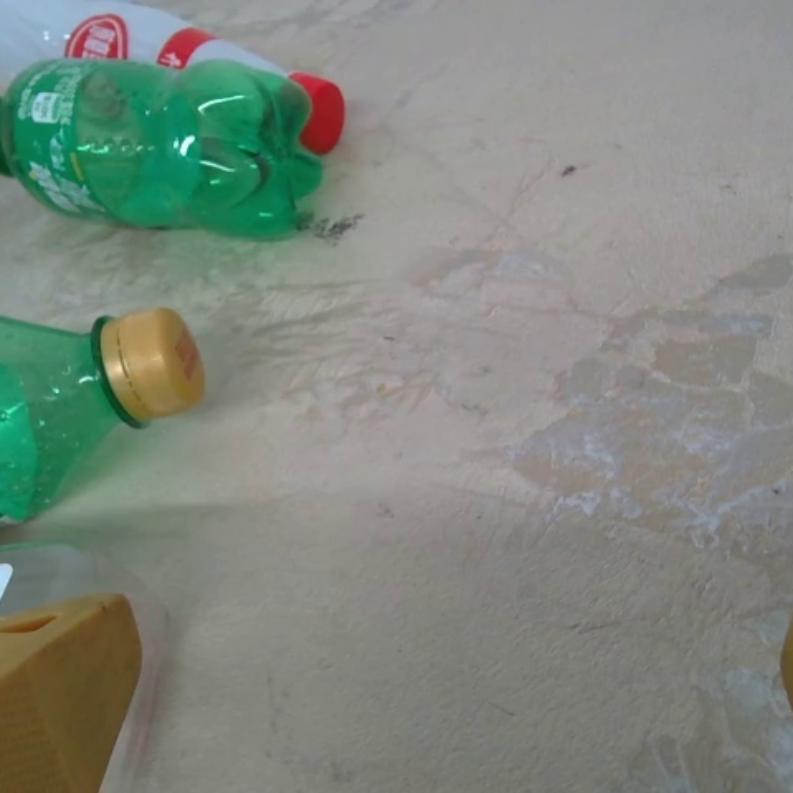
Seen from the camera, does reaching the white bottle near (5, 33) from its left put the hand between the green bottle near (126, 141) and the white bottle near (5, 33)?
No.

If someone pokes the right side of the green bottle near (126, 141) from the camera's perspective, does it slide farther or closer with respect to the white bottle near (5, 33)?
Closer.

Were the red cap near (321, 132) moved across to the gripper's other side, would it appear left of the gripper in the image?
No.

